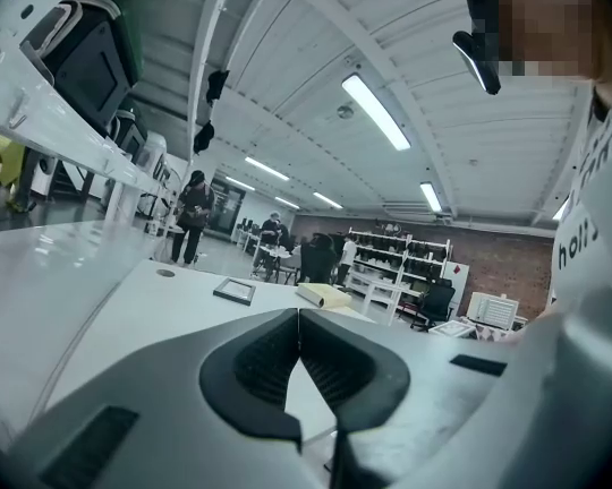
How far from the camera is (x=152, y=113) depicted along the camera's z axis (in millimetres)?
577

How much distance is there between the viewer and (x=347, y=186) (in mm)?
4178

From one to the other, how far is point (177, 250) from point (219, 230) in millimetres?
1896

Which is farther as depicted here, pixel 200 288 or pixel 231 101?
pixel 231 101

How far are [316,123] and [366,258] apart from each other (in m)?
3.648

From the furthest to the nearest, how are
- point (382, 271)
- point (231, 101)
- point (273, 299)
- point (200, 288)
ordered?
point (382, 271) → point (231, 101) → point (273, 299) → point (200, 288)

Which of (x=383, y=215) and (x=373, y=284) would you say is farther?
(x=383, y=215)

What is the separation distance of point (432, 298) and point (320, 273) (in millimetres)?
2744

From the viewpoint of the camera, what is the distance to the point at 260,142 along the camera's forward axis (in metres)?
3.160

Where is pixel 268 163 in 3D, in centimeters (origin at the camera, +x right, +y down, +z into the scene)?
(-95.3, -204.0, 396.7)

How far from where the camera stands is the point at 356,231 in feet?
15.731

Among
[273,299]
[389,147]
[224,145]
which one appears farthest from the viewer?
[224,145]

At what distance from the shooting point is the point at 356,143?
2.525 m

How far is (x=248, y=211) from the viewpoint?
4208 millimetres

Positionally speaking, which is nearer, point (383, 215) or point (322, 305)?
point (322, 305)

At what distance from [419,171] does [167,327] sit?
3.670m

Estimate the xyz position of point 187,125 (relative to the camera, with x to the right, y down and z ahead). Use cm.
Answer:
(-64.7, -64.1, 68.1)

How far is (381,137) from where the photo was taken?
218.7 centimetres

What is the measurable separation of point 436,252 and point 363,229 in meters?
2.003

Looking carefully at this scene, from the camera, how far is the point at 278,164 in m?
3.947

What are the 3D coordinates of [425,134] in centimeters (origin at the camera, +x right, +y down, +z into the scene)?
(153.0, -133.9, 165.9)

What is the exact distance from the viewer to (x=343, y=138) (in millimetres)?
2504

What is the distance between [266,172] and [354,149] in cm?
218.7
